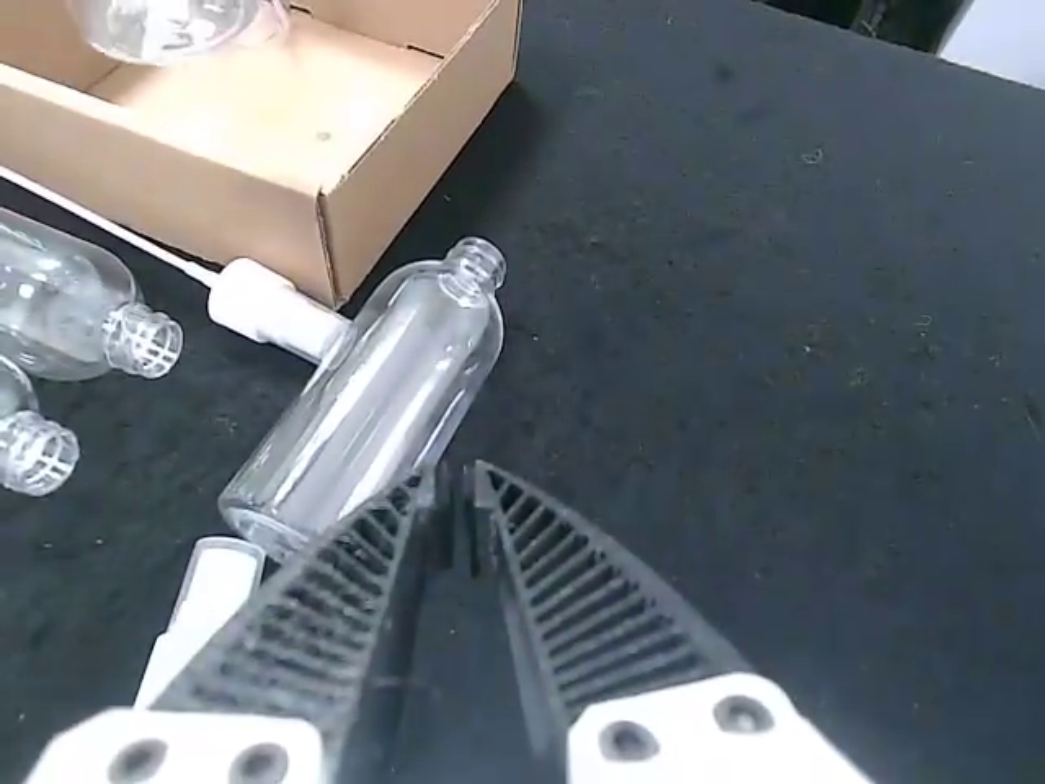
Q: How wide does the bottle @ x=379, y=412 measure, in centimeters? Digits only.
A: 4.0
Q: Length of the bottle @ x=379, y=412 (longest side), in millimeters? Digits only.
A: 107
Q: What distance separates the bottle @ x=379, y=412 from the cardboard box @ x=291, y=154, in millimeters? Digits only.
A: 135
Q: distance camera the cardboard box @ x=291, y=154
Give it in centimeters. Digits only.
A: 27.3
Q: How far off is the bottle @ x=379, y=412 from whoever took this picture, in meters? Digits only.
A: 0.187
